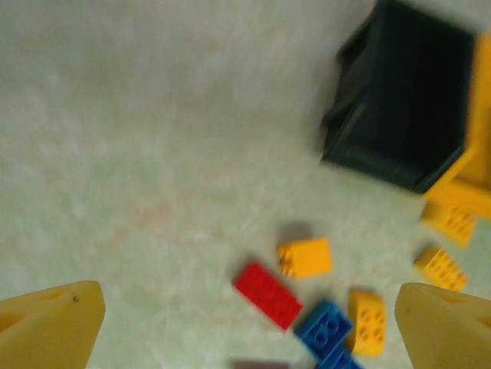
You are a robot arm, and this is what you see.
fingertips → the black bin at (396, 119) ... 34.2 centimeters
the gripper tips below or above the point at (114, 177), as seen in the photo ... below
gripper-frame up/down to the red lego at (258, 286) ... down: 14.7 centimeters
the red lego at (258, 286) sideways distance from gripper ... right: 0.8 centimeters
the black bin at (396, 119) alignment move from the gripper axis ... right: 17.6 centimeters, down: 3.7 centimeters
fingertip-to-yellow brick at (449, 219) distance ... 33.6 centimeters
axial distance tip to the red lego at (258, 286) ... 13.0 centimeters
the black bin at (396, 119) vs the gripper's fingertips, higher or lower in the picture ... higher
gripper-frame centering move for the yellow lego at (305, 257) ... right: 5.3 centimeters, down: 12.6 centimeters
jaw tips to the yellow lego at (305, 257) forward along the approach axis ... 14.6 centimeters
